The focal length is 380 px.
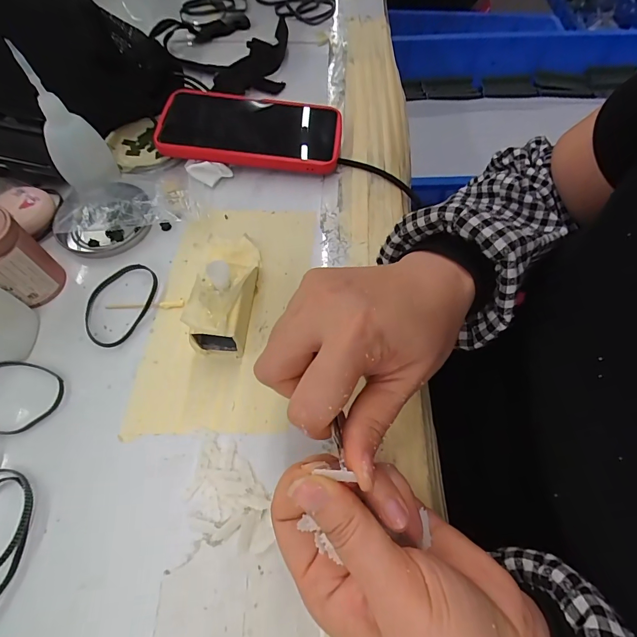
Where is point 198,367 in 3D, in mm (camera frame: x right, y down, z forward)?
(-83, 34, 264)

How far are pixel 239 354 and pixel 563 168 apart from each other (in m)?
0.274

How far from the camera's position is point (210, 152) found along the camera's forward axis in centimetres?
34.3

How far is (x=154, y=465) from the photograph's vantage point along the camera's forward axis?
0.769 ft

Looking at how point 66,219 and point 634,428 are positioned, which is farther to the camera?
point 66,219

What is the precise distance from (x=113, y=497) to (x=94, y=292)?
15.4 centimetres

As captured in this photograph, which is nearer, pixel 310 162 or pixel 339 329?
pixel 339 329

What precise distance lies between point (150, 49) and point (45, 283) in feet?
0.853

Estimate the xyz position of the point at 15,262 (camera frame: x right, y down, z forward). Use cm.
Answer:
(-20.5, -3.8, 25.6)

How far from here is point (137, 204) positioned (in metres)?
0.325

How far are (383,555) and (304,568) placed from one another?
41 mm

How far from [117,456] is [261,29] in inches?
20.49

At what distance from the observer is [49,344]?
275 millimetres

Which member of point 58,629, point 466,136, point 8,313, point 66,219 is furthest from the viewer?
point 466,136

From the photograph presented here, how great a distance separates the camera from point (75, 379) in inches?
10.31

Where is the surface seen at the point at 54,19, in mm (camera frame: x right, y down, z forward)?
(-225, -255, 323)

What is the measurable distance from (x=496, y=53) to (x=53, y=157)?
0.780 m

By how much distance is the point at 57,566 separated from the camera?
20.9 cm

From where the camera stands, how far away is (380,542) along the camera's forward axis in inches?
5.74

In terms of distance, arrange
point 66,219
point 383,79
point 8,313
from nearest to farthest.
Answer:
point 8,313
point 66,219
point 383,79

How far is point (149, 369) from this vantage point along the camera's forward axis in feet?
0.873

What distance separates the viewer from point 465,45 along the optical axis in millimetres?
710
